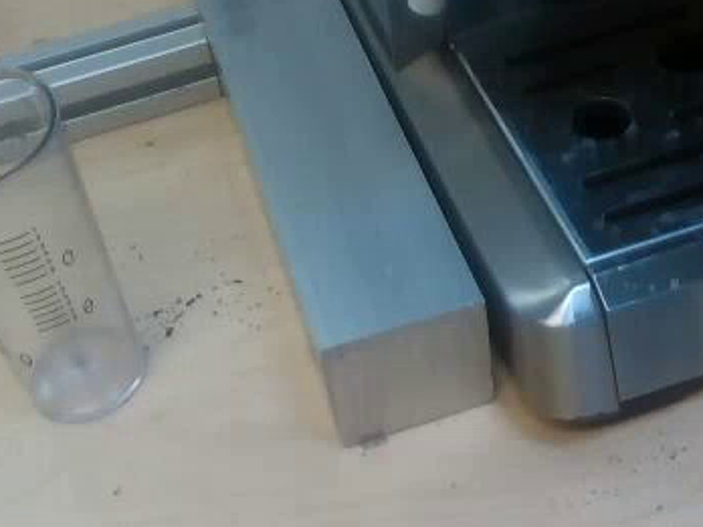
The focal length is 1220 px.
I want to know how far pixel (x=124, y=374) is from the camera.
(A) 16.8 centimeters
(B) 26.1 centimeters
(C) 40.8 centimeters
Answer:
C
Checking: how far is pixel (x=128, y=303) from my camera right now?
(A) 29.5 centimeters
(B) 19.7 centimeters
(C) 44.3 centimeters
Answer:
C
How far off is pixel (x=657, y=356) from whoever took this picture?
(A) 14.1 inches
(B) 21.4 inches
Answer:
A
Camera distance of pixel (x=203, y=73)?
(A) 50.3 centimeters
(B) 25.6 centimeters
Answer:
A
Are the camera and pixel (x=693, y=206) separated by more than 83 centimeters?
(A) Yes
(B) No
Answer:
B
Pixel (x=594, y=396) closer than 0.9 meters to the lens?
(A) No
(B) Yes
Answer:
B
